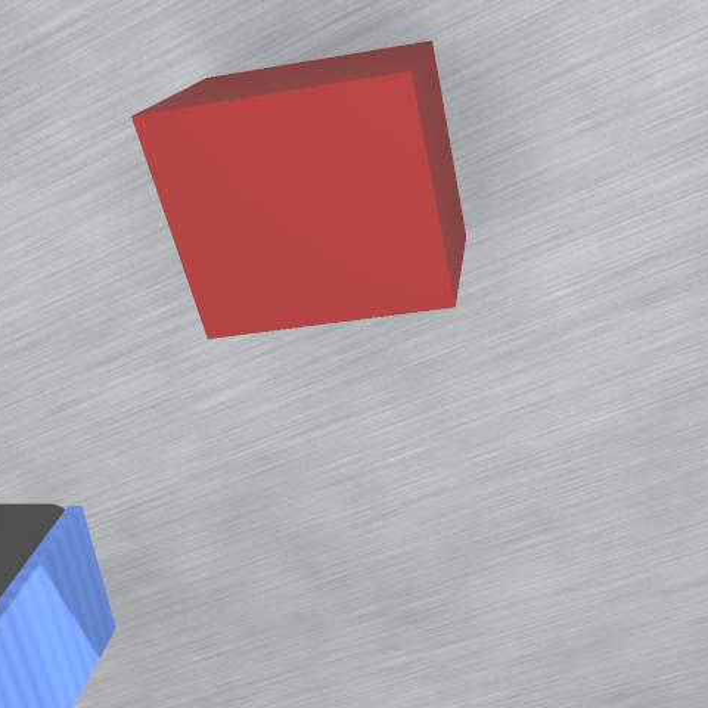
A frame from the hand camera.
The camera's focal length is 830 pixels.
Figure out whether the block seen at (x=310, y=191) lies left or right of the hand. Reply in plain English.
Compared with the jaws, the block seen at (x=310, y=191) is off to the left.
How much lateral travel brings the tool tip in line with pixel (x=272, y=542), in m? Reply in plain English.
Lining my fingers up with pixel (x=272, y=542) takes a sideways move of 0.067 m left.
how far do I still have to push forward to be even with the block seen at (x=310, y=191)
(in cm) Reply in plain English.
Only counting the approach direction, the block seen at (x=310, y=191) is forward of the fingertip plane by 8.4 cm.
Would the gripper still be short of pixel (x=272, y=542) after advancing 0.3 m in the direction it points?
No
